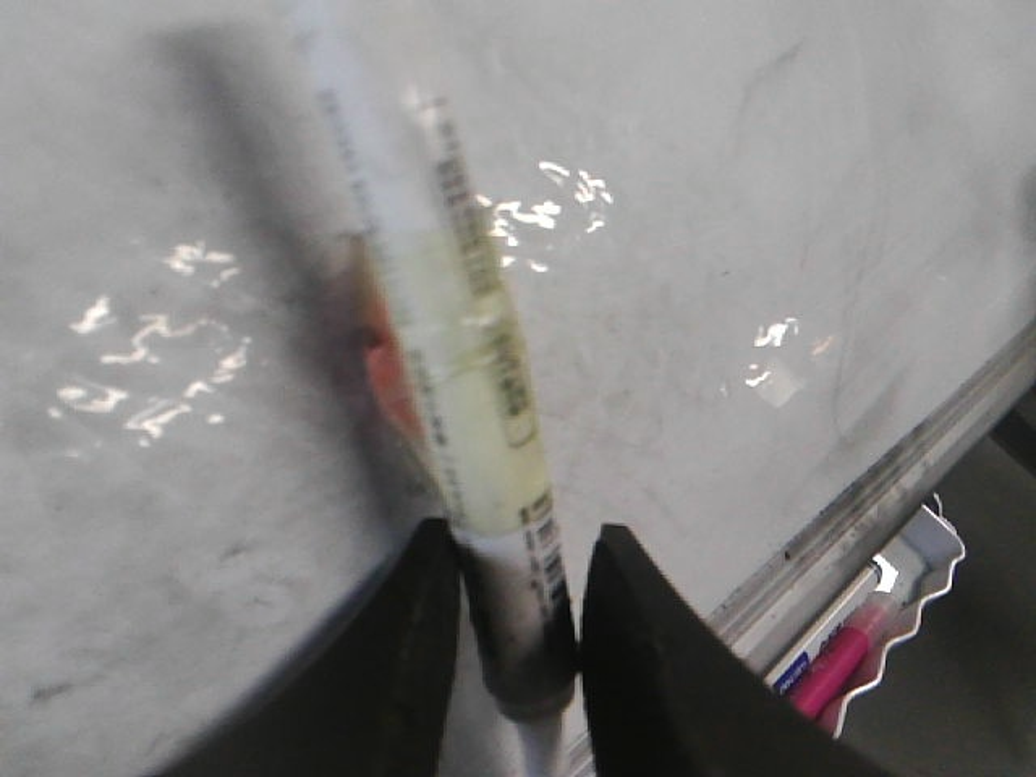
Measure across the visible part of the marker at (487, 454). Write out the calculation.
Physical size ≈ 8.5 cm
Endpoints: (381, 92), (562, 707)
Size in the image = √((562 − 381)² + (707 − 92)²) = 641 px
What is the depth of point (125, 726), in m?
0.099
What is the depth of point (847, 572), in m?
0.208
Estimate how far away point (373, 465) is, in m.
0.120
